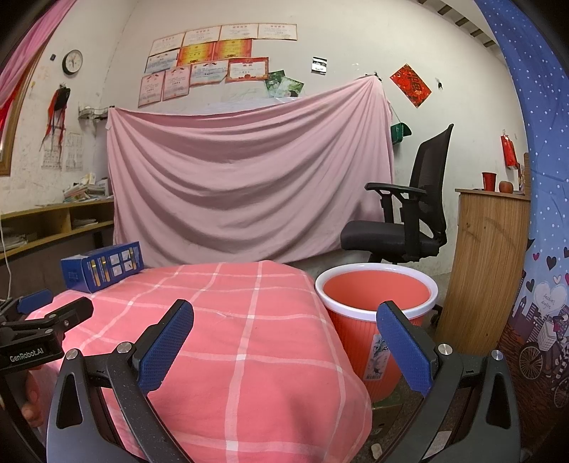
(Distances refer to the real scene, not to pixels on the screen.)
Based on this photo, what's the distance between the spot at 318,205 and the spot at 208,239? ~26.1 in
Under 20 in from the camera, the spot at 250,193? No
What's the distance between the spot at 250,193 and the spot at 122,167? Best guess: 34.0 in.
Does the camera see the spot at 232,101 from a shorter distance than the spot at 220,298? No
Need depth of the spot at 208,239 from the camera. The depth is 47.8 in.
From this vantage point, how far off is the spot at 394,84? 46.3 in, roughly.
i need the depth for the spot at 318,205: 48.9 in.
